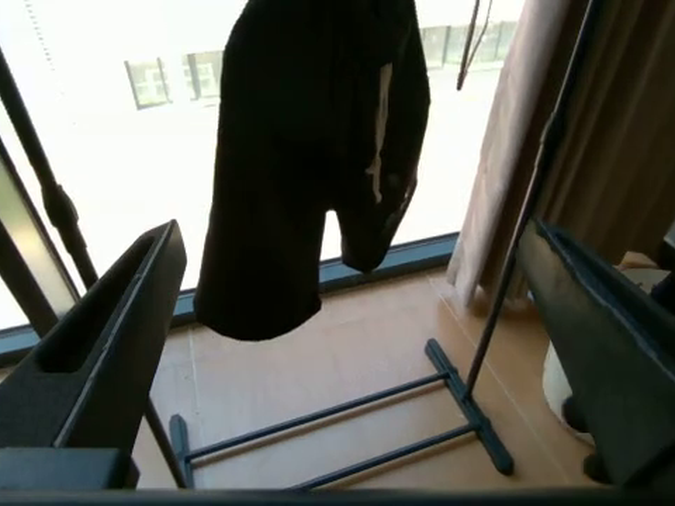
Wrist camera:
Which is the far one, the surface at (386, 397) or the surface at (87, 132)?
surface at (386, 397)

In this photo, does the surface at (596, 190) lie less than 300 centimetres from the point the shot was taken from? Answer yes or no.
Yes

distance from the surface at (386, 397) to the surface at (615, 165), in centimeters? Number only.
89.4

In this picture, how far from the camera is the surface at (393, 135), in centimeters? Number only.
68.7

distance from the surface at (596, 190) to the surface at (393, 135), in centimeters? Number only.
85.4

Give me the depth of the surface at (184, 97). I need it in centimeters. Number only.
109.3

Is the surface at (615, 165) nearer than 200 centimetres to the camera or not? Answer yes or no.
Yes

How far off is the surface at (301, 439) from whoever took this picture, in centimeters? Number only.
116.4

